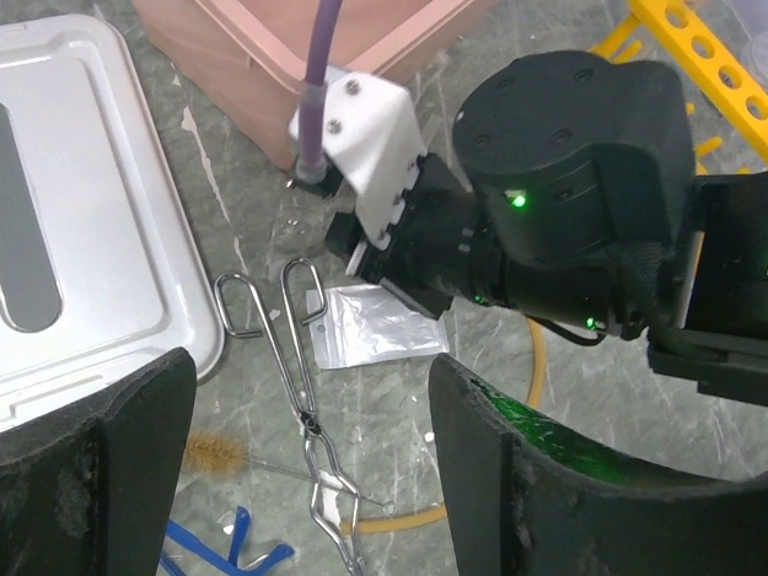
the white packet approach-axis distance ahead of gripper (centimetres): 14.4
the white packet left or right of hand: right
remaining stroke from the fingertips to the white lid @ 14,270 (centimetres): 14.4
